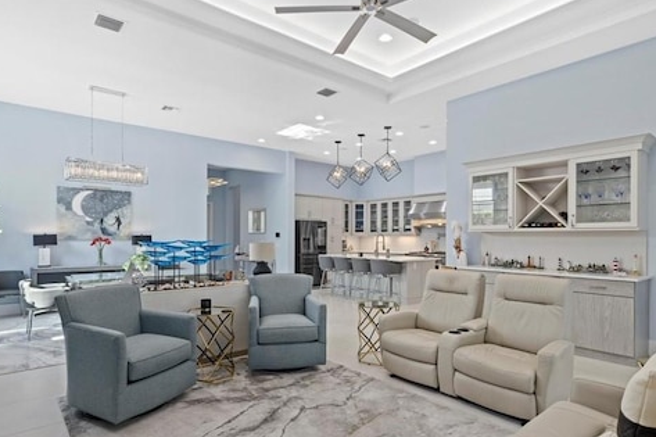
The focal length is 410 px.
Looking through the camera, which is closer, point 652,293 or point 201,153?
point 652,293

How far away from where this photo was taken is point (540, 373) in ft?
9.02

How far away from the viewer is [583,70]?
507 cm

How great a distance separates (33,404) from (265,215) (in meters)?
7.74

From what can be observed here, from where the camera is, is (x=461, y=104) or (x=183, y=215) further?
(x=183, y=215)

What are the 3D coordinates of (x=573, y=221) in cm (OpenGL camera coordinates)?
(286, -5, -486)

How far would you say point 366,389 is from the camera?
346 centimetres

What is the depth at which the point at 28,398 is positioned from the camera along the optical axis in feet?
10.5

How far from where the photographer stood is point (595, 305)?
446 cm

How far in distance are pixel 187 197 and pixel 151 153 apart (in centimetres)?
112

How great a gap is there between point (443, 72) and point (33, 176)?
6.79 m

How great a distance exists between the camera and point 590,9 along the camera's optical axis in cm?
429

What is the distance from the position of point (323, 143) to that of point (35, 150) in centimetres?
553

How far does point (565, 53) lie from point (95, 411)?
5855mm

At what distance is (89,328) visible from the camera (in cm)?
283

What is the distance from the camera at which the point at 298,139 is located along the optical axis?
9075 mm

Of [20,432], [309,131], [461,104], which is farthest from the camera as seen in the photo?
[309,131]

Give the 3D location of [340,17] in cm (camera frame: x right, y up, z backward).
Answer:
(13, 227, -479)

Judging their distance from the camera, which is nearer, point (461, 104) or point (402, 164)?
point (461, 104)

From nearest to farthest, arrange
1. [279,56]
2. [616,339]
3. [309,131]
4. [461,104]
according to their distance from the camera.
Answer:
[616,339]
[279,56]
[461,104]
[309,131]

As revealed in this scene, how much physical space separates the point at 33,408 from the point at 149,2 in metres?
3.73

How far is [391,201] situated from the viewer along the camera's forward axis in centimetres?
1128

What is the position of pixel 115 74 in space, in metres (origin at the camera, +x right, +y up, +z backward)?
(-2.86, 1.93, -5.51)
